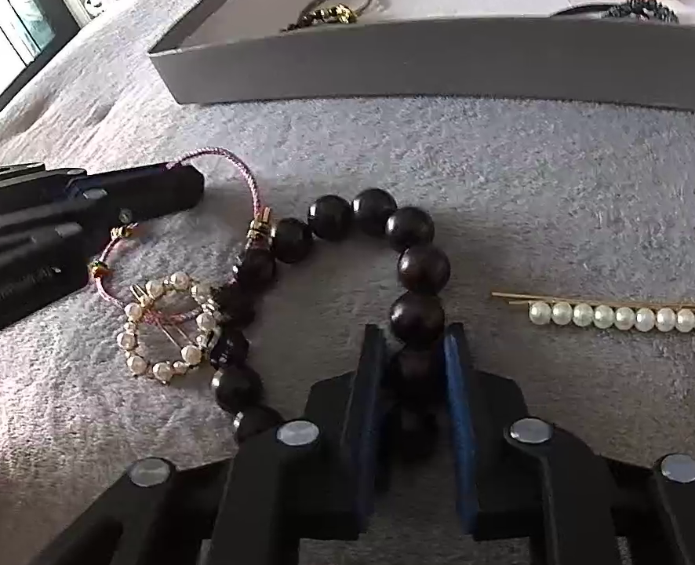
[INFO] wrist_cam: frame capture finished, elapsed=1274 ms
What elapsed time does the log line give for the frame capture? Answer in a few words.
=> 1274 ms
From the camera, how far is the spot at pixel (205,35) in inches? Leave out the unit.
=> 9.7
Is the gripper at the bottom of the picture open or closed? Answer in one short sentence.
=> The gripper is partly open, with dark beads between its jaws.
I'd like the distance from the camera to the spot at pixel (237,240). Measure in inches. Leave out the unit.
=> 6.7
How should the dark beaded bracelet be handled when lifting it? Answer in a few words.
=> Grip gently and lift slowly
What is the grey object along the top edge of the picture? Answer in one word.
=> Box
